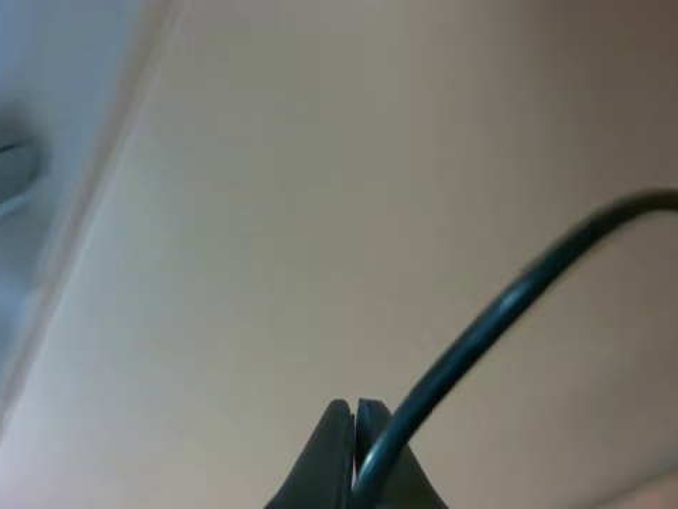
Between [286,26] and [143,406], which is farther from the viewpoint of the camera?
[143,406]

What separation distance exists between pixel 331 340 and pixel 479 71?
317mm

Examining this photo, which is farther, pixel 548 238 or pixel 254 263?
pixel 254 263

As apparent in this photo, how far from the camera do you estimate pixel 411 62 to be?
1.262ft

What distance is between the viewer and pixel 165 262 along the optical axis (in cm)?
53.5

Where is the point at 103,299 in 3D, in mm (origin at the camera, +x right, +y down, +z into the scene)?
(-289, 55, 577)

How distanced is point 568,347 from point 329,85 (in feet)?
1.219

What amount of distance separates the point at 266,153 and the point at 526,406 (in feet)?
1.379

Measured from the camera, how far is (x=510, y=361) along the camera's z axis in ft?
1.695

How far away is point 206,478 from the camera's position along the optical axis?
0.680 meters

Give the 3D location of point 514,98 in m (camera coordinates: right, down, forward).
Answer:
(0.150, -0.133, 0.382)

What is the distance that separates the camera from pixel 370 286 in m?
0.488

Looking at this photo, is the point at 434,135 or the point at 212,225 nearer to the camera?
the point at 434,135

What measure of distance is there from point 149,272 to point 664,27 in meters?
0.550

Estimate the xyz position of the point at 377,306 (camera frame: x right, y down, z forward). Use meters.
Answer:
(0.043, 0.056, 0.495)

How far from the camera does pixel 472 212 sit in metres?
0.435

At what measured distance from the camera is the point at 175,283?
0.545 meters

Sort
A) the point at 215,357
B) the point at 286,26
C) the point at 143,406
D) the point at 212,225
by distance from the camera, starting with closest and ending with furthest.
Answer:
1. the point at 286,26
2. the point at 212,225
3. the point at 215,357
4. the point at 143,406

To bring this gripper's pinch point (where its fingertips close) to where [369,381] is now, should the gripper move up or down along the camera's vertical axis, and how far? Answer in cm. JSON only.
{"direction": "down", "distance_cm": 11.4}

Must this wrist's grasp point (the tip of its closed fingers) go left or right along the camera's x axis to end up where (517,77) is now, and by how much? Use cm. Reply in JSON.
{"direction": "right", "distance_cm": 14.5}

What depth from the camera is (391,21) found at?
0.373m

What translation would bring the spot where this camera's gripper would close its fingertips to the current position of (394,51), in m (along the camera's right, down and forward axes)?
(0.043, -0.206, 0.288)

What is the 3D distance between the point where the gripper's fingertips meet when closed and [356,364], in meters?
0.447

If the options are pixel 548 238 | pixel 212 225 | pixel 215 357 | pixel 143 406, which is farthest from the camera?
pixel 143 406

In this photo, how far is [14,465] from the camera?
2.550ft

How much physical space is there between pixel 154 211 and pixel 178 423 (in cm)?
31.1

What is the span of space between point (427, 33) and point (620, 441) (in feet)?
1.700
